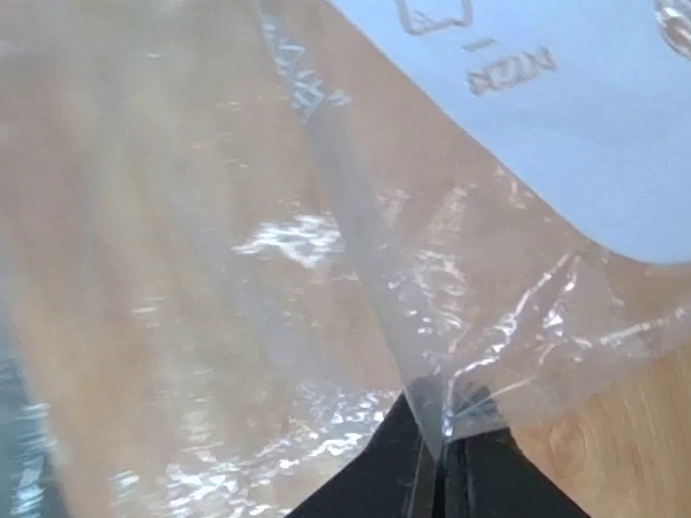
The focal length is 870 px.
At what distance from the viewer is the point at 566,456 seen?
0.730ft

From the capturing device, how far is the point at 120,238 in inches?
10.44

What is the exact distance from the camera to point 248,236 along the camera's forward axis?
0.815 ft

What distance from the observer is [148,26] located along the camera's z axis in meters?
0.25

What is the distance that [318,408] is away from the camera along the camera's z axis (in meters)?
0.25

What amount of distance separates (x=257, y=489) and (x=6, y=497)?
0.10 metres

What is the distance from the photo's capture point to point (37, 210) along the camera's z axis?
0.903 feet

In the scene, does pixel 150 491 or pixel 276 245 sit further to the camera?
pixel 150 491

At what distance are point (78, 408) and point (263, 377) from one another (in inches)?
2.64

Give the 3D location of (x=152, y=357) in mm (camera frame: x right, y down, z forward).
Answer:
(-57, 30, 267)

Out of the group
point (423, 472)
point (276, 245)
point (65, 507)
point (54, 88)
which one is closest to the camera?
point (423, 472)

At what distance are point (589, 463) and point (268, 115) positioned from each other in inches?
4.97

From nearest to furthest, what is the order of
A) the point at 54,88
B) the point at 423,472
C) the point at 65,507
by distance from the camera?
the point at 423,472
the point at 54,88
the point at 65,507

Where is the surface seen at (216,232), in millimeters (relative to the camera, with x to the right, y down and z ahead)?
(-36, -7, 252)

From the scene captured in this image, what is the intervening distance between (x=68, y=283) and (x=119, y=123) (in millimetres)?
53

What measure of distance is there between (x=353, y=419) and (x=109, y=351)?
0.266 feet

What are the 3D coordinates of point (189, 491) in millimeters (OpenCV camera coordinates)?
(-47, 72, 270)

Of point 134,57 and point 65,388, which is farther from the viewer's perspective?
point 65,388

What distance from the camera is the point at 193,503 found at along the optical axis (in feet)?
0.89

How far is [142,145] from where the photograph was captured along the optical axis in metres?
0.26

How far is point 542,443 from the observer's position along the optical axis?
225mm

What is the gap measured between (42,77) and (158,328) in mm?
81
